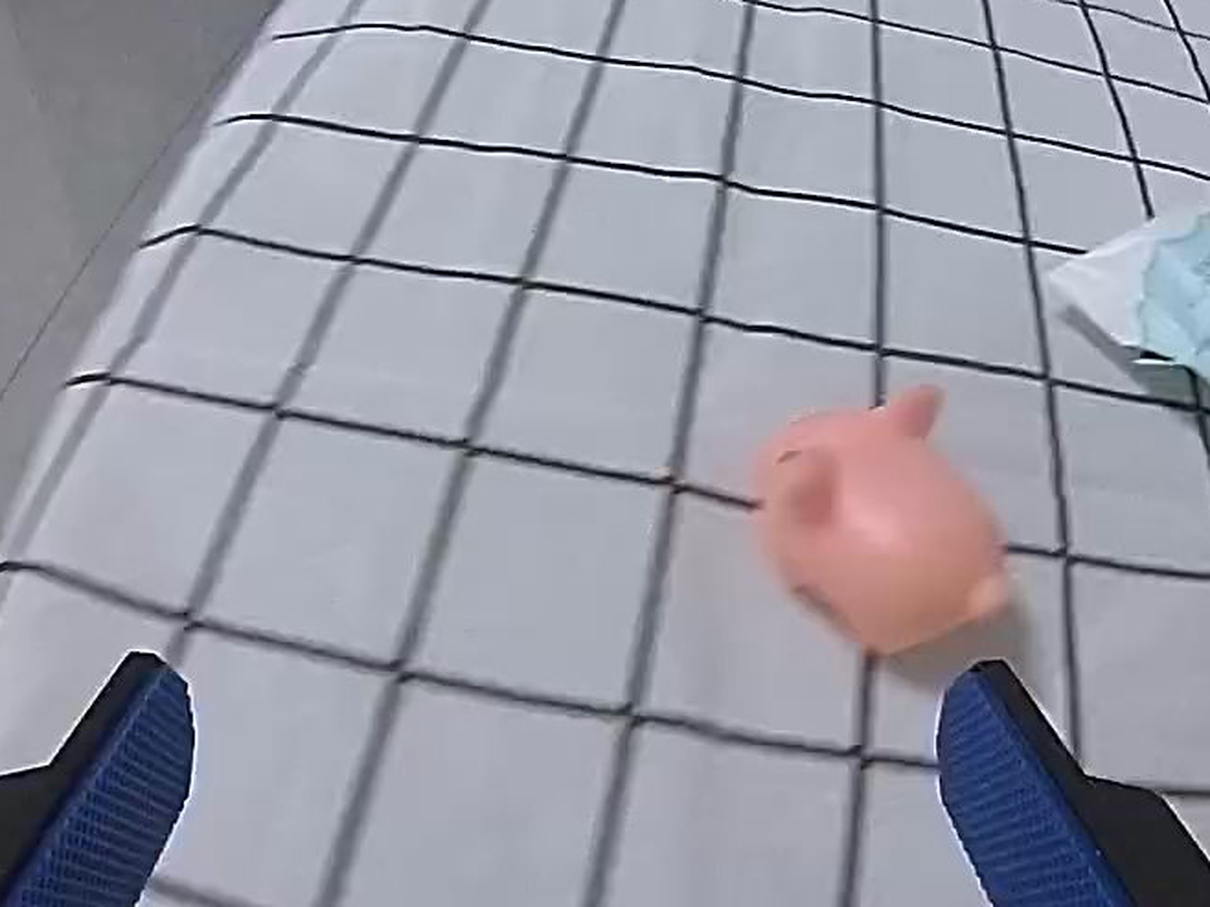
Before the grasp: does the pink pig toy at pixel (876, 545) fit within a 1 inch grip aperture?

no

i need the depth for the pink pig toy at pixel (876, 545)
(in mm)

174

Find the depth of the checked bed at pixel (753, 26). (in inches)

12.7

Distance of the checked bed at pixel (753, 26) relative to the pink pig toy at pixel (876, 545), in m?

0.198

